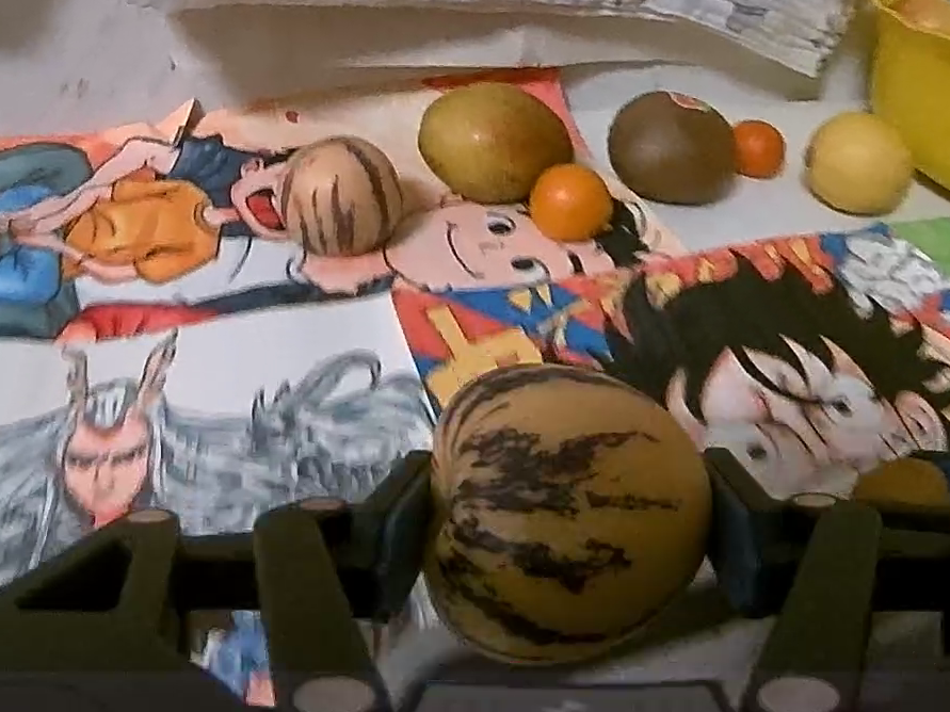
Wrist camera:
camera range to the larger brown fruit at (484, 135) = 0.34 meters
Distance (the larger brown fruit at (484, 135), the striped melon at (573, 502)) = 0.25 meters
width of the large brown fruit at (667, 146) in scene = 0.06 meters
the striped melon at (573, 502) width estimate = 0.04 meters
object width the larger brown fruit at (484, 135) = 0.06 meters
the large brown fruit at (667, 146) depth from viewpoint = 0.37 meters
